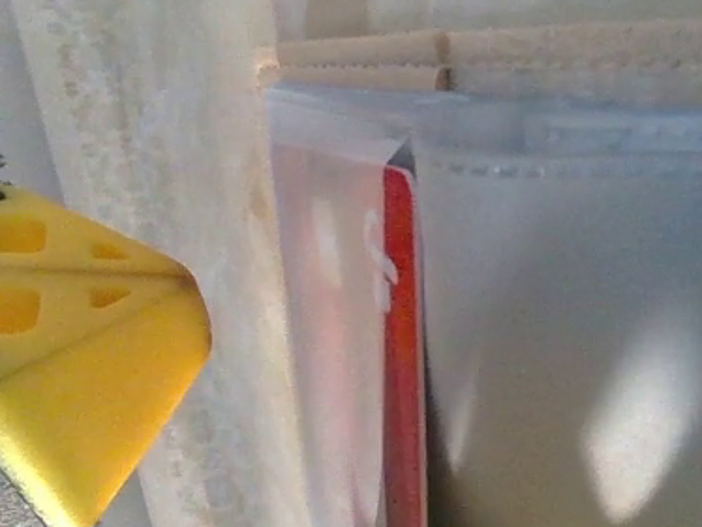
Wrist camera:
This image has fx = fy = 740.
**Question:** The spot at 586,19 is how far from the camera?
**Answer:** Relative to the camera, the spot at 586,19 sits at a depth of 2.6 inches.

**Question:** The spot at 258,381 is how far from the camera?
**Answer:** Relative to the camera, the spot at 258,381 sits at a depth of 7.6 inches.

**Question:** The grey-lilac pocket at 691,445 is how far from the camera?
**Answer:** Relative to the camera, the grey-lilac pocket at 691,445 sits at a depth of 2.4 inches.

**Question:** The red card at 404,407 is how far from the camera?
**Answer:** Relative to the camera, the red card at 404,407 sits at a depth of 3.6 inches.

**Question:** The spot at 539,98 is how far from the camera?
**Answer:** Relative to the camera, the spot at 539,98 sits at a depth of 2.9 inches.

**Question:** The spot at 122,115 is how far from the camera?
**Answer:** Relative to the camera, the spot at 122,115 sits at a depth of 11.2 inches.

**Question:** Could you check if the spot at 276,299 is closer to the camera than 4.3 inches?
**Answer:** no

